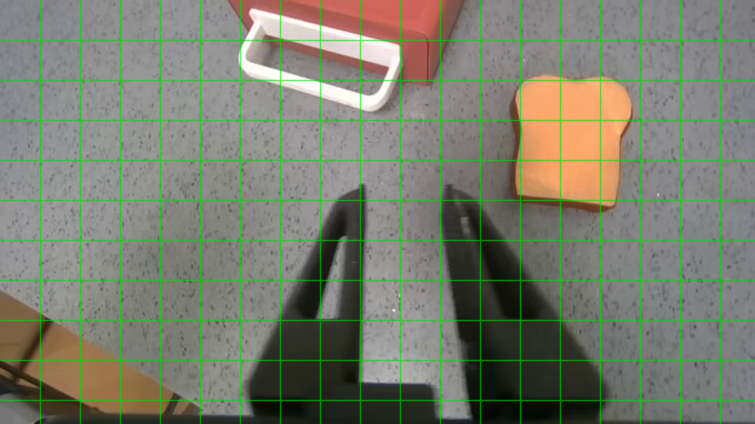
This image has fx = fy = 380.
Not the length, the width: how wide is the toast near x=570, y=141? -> Roughly 0.084m
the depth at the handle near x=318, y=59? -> Roughly 0.394m
